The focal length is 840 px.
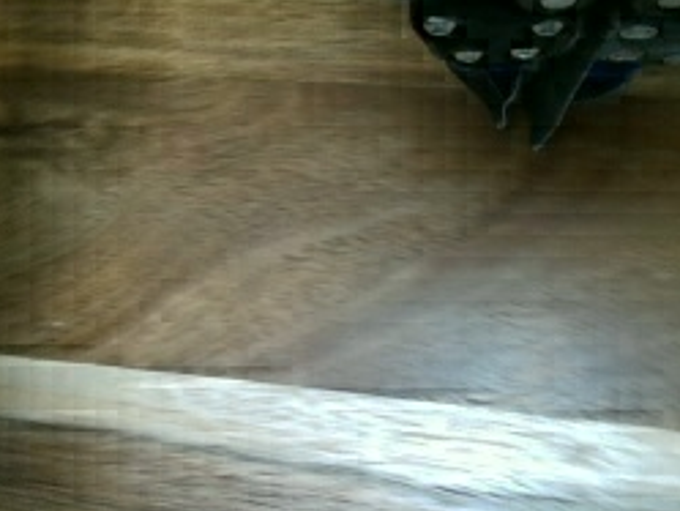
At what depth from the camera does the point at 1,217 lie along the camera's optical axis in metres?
0.218

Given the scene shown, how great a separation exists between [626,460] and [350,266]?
76 millimetres

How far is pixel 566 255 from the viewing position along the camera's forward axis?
0.629ft

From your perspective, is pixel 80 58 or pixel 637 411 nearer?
pixel 637 411

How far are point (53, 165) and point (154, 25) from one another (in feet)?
0.143

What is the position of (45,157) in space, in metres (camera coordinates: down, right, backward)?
(-0.025, -0.075, -0.217)

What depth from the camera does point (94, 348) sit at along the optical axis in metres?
0.210

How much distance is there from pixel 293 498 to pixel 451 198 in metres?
0.080

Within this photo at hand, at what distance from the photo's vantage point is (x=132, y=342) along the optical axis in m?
0.208

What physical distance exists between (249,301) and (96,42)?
7.8cm

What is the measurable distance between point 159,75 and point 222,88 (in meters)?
0.017

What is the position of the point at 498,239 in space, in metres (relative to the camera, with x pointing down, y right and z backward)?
(-0.004, 0.037, -0.195)

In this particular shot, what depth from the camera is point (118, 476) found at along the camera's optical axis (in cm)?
20.5

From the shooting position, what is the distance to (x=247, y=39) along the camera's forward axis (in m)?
0.211

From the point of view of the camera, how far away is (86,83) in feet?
0.713

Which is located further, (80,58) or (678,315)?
(80,58)

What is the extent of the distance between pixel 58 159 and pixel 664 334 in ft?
0.501

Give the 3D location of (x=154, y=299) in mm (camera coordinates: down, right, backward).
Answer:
(11, -46, -208)

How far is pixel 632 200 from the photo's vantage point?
0.190 metres

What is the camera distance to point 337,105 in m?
0.205
